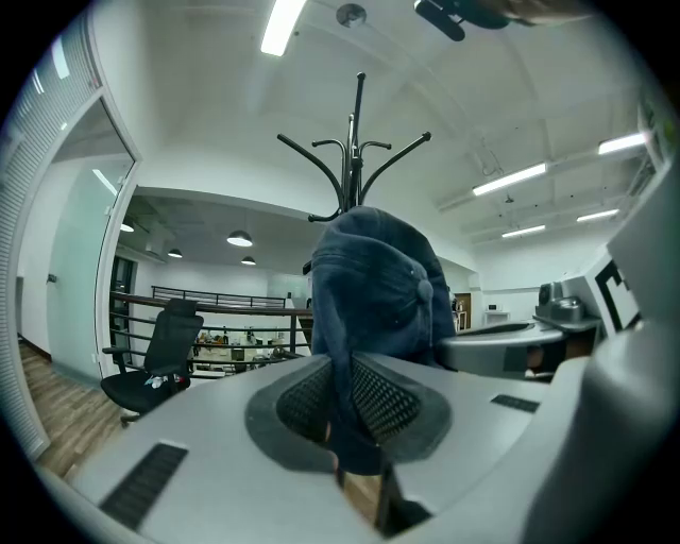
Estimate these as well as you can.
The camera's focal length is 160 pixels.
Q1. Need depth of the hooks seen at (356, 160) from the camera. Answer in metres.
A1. approx. 0.223 m

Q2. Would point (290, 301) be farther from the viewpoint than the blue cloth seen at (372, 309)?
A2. yes

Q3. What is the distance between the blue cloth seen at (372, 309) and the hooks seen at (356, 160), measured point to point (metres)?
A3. approx. 0.233 m

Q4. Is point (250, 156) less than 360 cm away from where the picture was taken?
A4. yes

